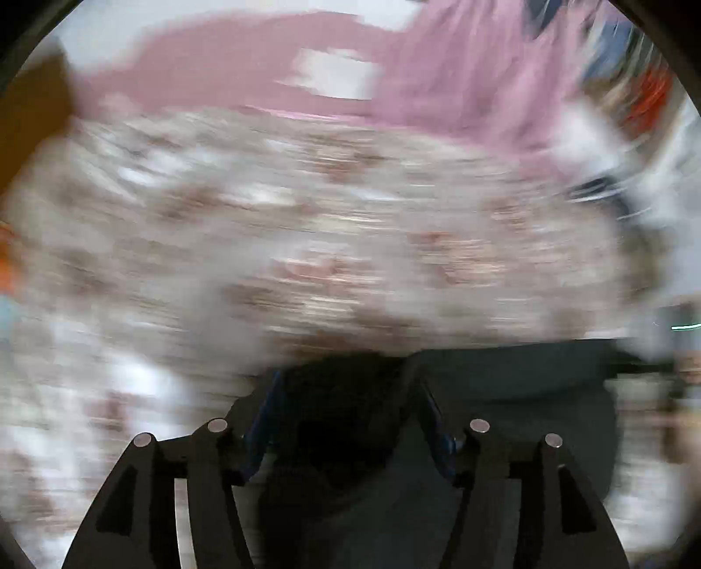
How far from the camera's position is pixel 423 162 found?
517 millimetres

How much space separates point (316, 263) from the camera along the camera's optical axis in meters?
0.289

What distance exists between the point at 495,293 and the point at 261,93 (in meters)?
0.816

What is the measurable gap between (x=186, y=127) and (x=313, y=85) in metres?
0.393

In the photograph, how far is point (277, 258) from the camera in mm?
280

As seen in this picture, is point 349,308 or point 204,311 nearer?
point 204,311

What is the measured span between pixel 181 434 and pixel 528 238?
0.699 meters

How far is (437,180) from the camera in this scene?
51.3 cm

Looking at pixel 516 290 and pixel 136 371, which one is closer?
pixel 136 371

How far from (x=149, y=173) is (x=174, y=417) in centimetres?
52.4

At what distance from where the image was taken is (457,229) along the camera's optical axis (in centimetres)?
47.9

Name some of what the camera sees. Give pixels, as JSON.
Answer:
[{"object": "dark garment", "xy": [517, 377]}]

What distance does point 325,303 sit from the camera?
26.9cm

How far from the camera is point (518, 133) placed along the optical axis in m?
0.619

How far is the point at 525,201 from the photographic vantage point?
1.980 feet

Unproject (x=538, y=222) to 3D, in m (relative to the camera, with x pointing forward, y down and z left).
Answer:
(0.558, -0.219, -0.511)

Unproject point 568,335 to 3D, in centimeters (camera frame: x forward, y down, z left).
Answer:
(31.6, 4.8, -34.9)

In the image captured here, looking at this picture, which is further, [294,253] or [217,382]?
[294,253]
